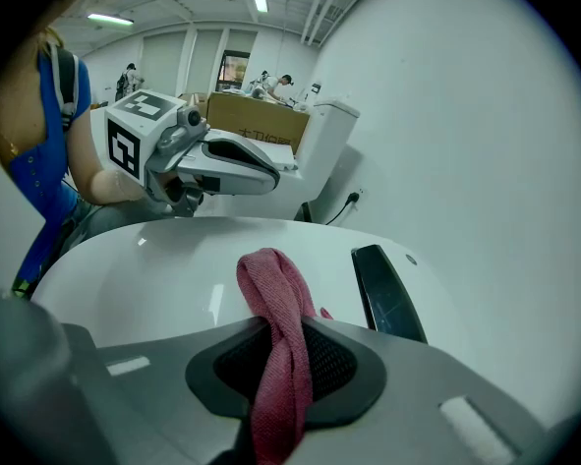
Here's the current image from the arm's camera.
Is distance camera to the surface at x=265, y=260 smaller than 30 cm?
Yes.
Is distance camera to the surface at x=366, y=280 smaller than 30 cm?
Yes.
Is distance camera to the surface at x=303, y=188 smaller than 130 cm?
Yes.
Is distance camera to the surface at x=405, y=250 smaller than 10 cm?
No.
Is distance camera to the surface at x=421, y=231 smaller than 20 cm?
No.
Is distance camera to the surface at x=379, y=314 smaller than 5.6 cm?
No.
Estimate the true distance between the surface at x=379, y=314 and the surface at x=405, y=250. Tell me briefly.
It's about 14.7 cm.
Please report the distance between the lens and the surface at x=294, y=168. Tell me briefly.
The surface at x=294, y=168 sits about 67.0 cm away.
